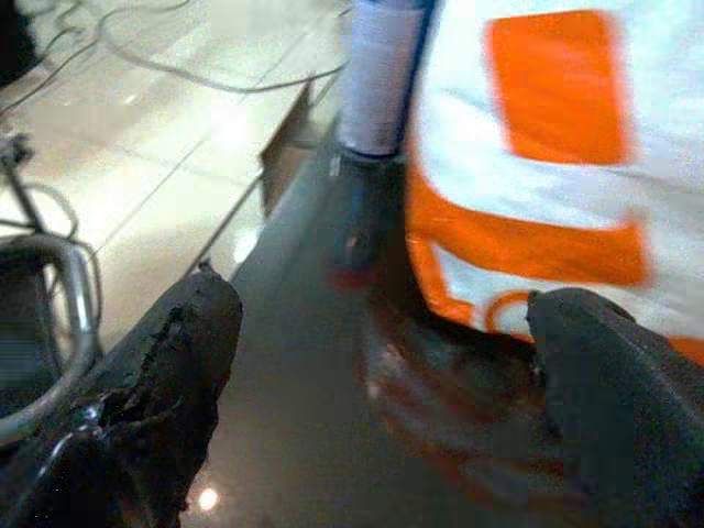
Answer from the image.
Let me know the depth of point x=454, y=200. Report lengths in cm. 22.3
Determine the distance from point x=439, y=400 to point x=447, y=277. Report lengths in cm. 7.0
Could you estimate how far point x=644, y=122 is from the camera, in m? 0.163
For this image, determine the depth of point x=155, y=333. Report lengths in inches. 2.7
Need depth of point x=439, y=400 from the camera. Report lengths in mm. 251
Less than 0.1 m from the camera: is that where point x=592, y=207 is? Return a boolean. False
